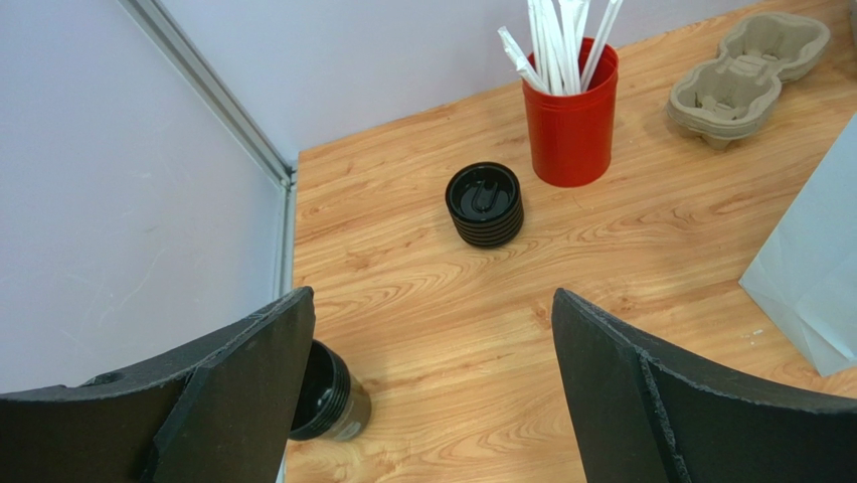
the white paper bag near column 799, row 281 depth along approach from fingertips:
0.132 meters
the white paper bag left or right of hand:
Right
